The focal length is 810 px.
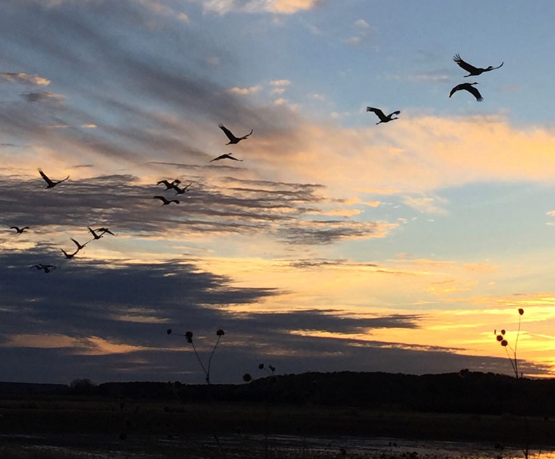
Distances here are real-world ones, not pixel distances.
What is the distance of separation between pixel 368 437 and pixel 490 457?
14816 millimetres

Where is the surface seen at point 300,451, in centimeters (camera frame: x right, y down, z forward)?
(116, 1135, 4114)

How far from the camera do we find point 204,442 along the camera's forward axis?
4518cm

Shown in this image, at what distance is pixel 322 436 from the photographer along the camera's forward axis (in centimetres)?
5236

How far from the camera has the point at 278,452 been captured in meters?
34.3

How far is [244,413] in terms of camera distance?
75428 millimetres

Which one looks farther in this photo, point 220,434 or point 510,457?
point 220,434

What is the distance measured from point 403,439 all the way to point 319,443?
8.61 metres

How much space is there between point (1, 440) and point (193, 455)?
46.7 ft

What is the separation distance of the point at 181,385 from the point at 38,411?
6590 cm

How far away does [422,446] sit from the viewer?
154ft

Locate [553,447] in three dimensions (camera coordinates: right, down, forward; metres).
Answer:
(16.06, 12.66, 46.77)

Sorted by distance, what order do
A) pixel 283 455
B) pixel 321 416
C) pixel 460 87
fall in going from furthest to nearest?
1. pixel 321 416
2. pixel 283 455
3. pixel 460 87

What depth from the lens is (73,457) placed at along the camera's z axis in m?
33.4

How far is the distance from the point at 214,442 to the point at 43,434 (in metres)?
13.2

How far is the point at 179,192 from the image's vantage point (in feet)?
109

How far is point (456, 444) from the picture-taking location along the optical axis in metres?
48.4

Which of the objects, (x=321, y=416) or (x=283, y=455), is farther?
(x=321, y=416)

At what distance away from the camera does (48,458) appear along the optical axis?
3060 cm

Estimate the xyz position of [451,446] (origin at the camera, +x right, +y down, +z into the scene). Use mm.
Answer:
(10118, 12622, 46784)

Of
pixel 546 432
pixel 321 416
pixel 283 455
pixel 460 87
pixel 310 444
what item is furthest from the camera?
pixel 321 416

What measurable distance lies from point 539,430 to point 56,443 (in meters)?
33.9

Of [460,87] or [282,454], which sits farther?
[282,454]
